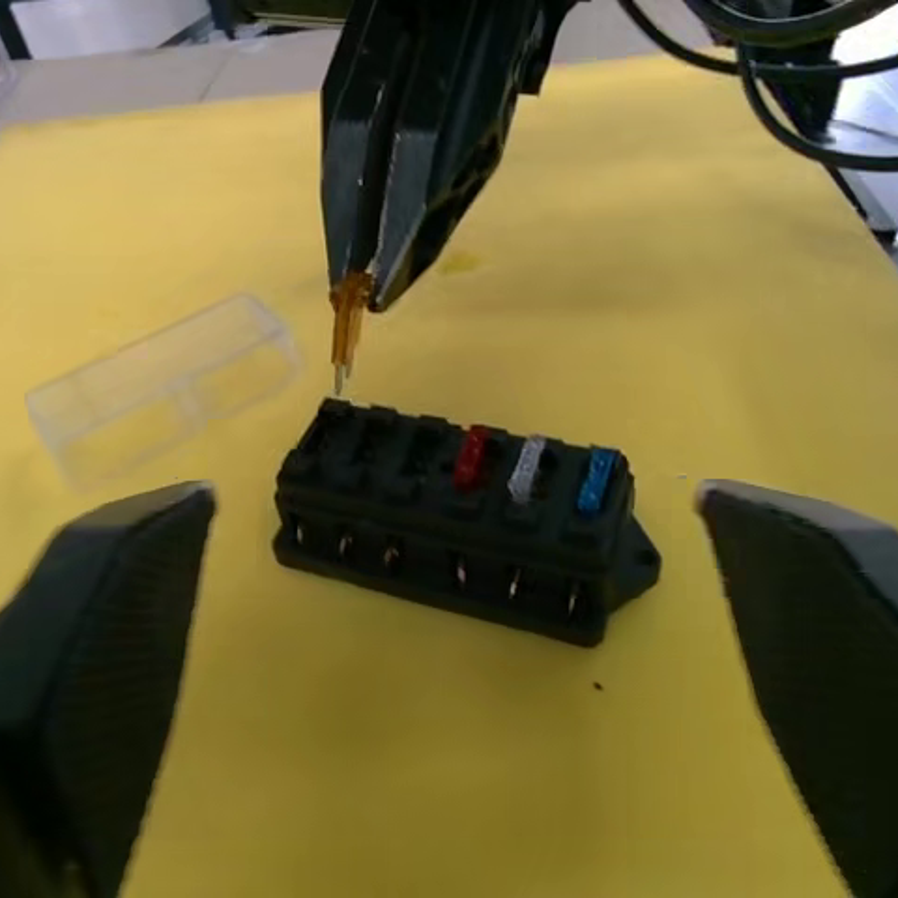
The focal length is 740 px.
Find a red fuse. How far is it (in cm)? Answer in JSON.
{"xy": [468, 468], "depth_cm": 17.8}
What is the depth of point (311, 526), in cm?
19.7
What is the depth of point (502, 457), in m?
0.19
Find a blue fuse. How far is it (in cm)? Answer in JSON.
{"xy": [593, 491], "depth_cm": 17.0}
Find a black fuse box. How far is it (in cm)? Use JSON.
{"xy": [397, 504], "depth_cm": 17.9}
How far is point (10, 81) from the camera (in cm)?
63.6
